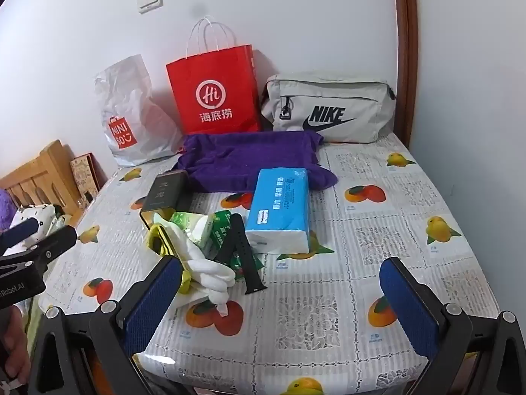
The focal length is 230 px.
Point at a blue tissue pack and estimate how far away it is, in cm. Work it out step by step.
Position in the image: (277, 227)
Endpoints: (249, 210), (308, 210)
Span in the image = 308 - 249 = 59 px
True span ≈ 8.9 cm
Distance from the camera = focal length × true span / span in the image = 230 × 8.9 / 59 = 34.7 cm
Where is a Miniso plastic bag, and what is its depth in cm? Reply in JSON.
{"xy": [140, 133], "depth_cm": 55.5}
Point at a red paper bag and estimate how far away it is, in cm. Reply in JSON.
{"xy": [214, 87], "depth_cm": 57.5}
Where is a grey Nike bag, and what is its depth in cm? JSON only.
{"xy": [342, 108], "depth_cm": 57.0}
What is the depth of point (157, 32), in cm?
54.5
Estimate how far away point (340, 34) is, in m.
0.593
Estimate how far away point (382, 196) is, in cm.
43.2
